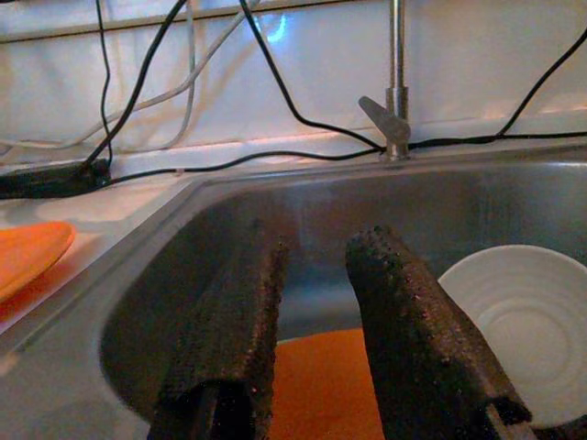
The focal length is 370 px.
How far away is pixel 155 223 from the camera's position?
0.342m

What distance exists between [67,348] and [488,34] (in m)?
0.562

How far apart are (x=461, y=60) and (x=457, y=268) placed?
0.953ft

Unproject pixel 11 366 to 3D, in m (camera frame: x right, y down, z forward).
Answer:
(-0.123, 0.066, 0.161)

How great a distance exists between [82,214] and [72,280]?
0.648 feet

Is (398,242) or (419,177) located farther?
(419,177)

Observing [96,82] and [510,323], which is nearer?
[510,323]

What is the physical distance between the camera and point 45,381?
0.150 meters

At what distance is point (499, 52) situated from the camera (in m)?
0.487

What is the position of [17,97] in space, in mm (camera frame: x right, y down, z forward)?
(-397, -171, 529)

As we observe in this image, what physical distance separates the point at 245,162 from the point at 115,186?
0.604ft

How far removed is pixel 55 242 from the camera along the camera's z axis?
0.863 ft

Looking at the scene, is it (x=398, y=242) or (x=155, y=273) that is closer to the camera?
(x=398, y=242)

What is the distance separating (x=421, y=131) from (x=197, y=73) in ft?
1.044

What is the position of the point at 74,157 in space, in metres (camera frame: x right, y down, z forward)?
(-0.323, -0.087, 0.541)

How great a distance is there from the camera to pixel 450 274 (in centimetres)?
38.2

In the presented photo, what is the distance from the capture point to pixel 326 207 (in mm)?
456

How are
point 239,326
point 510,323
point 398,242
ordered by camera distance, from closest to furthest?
point 239,326 → point 398,242 → point 510,323

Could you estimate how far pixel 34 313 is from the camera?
201mm

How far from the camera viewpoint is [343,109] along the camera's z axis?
1.691 ft

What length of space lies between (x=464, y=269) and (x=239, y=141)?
342mm

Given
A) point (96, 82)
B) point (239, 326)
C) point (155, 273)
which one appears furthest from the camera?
point (96, 82)

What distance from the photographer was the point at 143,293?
9.71 inches
